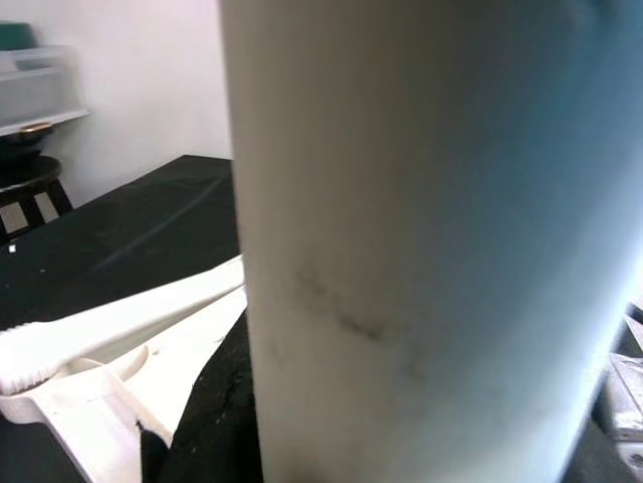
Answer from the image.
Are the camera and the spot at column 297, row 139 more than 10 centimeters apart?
No.
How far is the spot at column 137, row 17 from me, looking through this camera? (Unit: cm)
Approximately 78.0 centimeters.
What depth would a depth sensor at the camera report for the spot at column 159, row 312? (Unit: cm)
Approximately 39.1 centimeters.
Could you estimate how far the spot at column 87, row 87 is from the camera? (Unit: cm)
Approximately 86.6 centimeters.
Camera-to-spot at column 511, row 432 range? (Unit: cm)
Approximately 5.5 centimeters.
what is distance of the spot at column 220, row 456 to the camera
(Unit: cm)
Approximately 5.6 centimeters.
